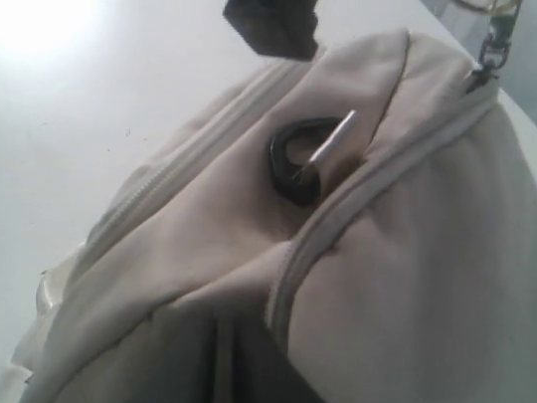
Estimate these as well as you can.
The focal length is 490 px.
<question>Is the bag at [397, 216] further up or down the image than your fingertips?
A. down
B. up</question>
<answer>B. up</answer>
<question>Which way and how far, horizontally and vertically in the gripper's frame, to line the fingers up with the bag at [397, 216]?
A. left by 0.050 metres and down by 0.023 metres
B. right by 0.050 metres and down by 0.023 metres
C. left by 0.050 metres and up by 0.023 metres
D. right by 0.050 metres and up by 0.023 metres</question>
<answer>D. right by 0.050 metres and up by 0.023 metres</answer>
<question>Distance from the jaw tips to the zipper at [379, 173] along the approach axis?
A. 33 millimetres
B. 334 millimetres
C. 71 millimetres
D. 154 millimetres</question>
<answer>A. 33 millimetres</answer>
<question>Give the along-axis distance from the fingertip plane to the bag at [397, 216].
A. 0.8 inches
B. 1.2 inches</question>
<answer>B. 1.2 inches</answer>
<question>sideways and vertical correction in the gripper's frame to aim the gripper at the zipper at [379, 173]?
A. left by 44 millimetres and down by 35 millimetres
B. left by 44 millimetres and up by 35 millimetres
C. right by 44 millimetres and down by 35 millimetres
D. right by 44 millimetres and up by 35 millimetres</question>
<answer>D. right by 44 millimetres and up by 35 millimetres</answer>
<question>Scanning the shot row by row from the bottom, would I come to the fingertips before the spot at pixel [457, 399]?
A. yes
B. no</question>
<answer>B. no</answer>
